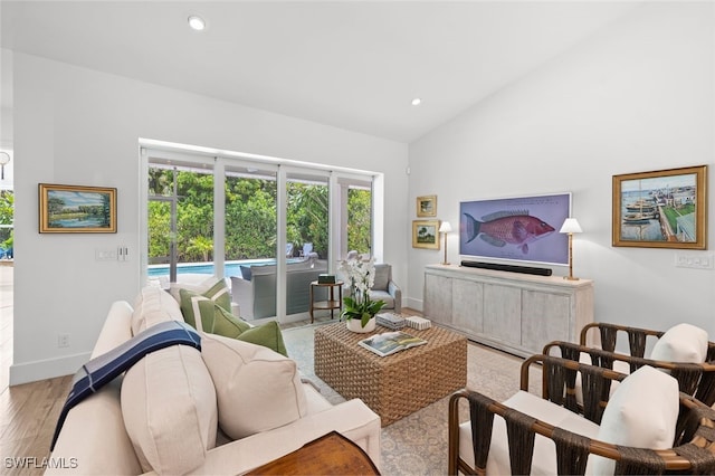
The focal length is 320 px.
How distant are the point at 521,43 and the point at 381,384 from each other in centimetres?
351

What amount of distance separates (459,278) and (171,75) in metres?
3.81

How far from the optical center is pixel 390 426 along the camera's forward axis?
6.98 feet

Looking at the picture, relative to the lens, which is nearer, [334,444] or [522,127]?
[334,444]

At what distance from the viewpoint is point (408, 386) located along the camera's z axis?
2195 mm

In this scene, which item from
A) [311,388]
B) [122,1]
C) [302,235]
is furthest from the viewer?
[302,235]

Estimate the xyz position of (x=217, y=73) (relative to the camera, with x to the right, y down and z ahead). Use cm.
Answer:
(-140, -165, 317)

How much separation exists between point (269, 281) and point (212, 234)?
3.16 feet

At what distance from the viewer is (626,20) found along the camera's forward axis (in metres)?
3.04

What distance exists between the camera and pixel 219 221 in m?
3.84

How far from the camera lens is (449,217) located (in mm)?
4645

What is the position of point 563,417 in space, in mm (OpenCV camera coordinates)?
(987, 859, 1521)

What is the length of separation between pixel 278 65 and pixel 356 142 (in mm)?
1799

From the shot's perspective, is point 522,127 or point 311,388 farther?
point 522,127

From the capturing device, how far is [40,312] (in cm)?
280

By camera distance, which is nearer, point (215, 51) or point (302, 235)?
point (215, 51)

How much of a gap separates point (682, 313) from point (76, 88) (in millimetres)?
5711

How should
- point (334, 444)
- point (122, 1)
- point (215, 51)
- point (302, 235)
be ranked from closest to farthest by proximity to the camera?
1. point (334, 444)
2. point (122, 1)
3. point (215, 51)
4. point (302, 235)

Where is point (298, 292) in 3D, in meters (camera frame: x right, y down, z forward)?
(-0.84, 0.77, 4.54)

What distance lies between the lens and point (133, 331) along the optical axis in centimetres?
167

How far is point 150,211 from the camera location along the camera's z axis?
11.3ft

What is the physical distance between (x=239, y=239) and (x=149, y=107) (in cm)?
169

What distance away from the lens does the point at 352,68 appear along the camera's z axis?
133 inches
